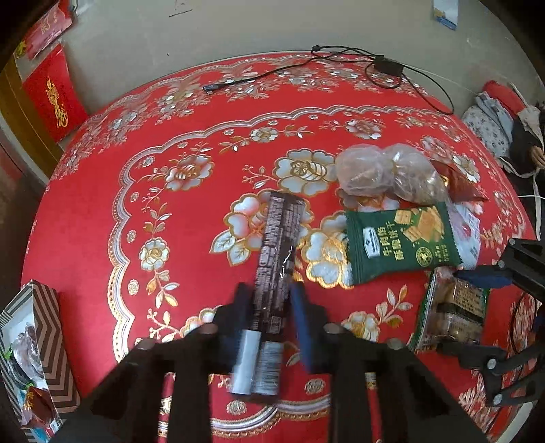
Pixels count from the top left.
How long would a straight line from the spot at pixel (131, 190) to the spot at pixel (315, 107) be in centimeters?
about 23.4 centimeters
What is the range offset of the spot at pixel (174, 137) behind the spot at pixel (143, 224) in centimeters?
about 5.1 centimeters
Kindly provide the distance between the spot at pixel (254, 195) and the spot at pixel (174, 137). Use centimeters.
about 13.4 centimeters
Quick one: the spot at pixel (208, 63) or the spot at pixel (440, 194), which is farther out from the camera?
the spot at pixel (208, 63)
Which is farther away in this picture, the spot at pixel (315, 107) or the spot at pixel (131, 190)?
the spot at pixel (315, 107)
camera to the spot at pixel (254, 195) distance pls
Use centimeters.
about 16.2 centimeters
